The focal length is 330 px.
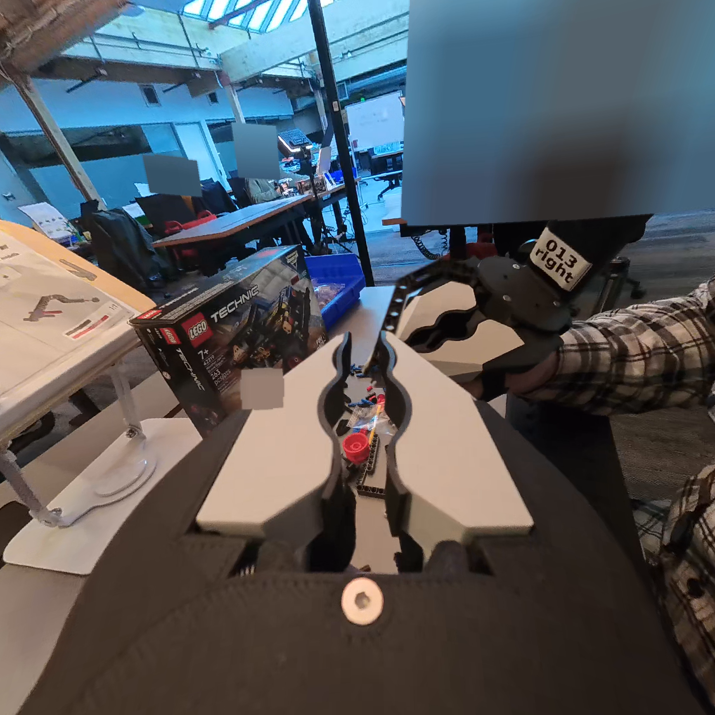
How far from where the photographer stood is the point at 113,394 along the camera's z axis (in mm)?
2204

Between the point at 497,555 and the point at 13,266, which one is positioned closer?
the point at 497,555

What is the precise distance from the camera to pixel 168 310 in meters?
0.378

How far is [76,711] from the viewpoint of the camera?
0.127ft

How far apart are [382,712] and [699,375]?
419mm

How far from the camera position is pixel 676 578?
0.766 feet

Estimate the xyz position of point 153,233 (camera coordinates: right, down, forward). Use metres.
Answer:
(-2.334, -1.413, 3.957)

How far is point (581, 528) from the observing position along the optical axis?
0.060m

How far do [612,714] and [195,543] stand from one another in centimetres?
6.4

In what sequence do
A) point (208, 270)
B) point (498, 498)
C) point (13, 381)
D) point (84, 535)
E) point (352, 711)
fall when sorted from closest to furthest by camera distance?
1. point (352, 711)
2. point (498, 498)
3. point (13, 381)
4. point (84, 535)
5. point (208, 270)

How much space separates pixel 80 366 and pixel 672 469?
4.822 feet

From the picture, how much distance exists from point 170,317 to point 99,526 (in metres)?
0.256

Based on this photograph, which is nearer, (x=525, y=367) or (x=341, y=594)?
(x=341, y=594)

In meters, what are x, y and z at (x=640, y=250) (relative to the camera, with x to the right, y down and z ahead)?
(2.055, -0.764, 2.384)

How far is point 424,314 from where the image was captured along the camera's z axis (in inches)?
7.87

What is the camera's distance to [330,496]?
0.230ft

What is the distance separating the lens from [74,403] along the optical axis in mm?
1778

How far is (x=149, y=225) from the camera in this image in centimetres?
402.3

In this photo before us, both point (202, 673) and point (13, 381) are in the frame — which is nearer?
point (202, 673)

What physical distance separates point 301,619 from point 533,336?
8.37 inches

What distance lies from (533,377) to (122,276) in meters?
4.135

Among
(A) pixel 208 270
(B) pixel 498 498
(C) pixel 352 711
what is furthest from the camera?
(A) pixel 208 270

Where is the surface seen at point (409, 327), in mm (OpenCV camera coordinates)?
(30, -16, 191)
